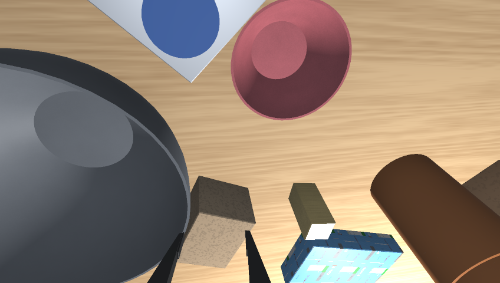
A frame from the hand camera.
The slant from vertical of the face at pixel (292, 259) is 0 deg.
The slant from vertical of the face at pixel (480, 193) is 0 deg.
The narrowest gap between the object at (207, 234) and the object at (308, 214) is 0.050m.
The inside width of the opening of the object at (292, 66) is 0.082m.
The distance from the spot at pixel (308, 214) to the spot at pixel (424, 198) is 0.114m.
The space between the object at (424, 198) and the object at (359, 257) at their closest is 0.054m.
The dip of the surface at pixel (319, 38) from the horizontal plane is 60 deg.
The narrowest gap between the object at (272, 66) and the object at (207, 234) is 0.099m.
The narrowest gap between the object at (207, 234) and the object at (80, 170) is 0.025m.
